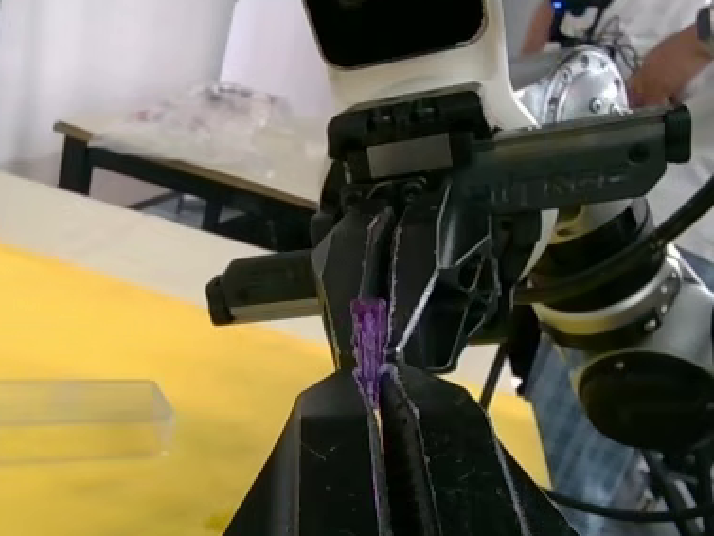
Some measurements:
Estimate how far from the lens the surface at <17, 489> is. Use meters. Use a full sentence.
The distance between the lens and the surface at <17, 489> is 0.310 meters.

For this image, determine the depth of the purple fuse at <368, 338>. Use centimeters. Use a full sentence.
Along the camera's viewing axis, the purple fuse at <368, 338> is 9.9 centimeters out.

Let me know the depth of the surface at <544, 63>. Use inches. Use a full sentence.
The surface at <544, 63> has a depth from the camera of 11.0 inches.

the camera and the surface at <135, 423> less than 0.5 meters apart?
Yes

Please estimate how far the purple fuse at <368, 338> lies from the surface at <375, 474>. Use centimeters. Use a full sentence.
The distance separating the purple fuse at <368, 338> and the surface at <375, 474> is roughly 3.2 centimeters.

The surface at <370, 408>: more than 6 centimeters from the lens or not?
Yes

